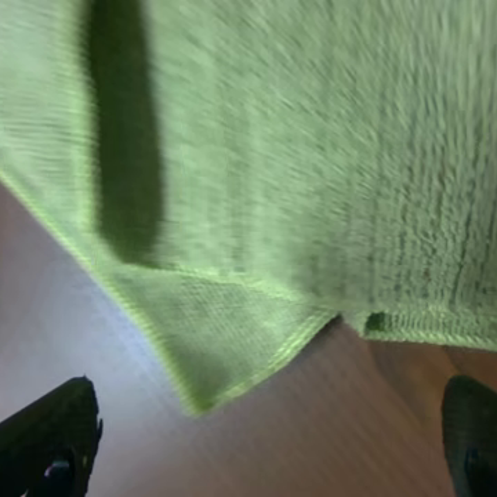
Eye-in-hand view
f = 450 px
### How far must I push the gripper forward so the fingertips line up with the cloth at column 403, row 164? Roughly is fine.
The cloth at column 403, row 164: 7 cm.

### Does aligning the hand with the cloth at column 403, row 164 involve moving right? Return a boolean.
true

